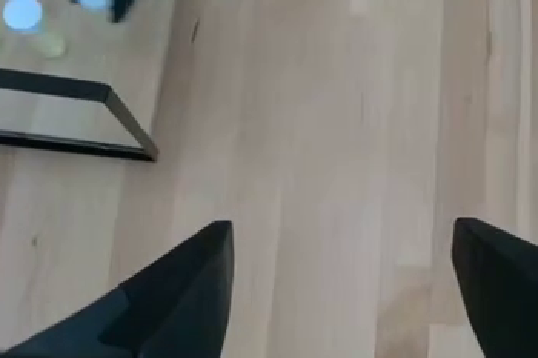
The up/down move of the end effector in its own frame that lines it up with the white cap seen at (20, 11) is 3 cm up.
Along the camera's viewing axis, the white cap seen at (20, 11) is 35 cm out.
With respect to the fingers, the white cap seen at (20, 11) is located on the left.
